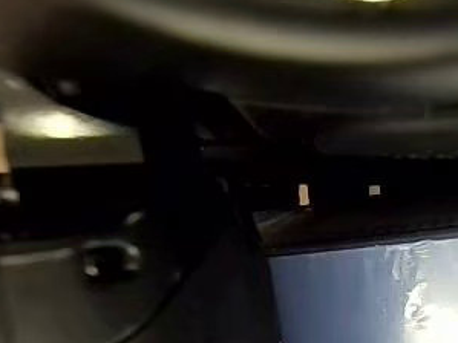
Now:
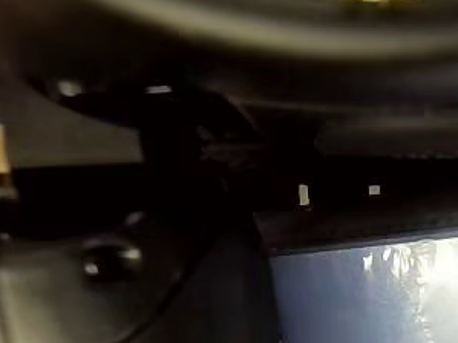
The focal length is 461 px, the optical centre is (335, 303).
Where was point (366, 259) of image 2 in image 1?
moved
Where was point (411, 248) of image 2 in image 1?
moved
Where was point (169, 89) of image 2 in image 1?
on the gripper
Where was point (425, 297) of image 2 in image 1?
moved
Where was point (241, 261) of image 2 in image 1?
on the gripper
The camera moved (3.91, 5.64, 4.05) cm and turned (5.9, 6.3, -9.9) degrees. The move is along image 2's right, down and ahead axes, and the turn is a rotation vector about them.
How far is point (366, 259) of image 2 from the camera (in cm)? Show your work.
In image 1: it moved, so can't triangulate
Estimated depth ≈ 7.3 cm
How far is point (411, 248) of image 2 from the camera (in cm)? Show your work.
In image 1: it moved, so can't triangulate
Estimated depth ≈ 7.1 cm
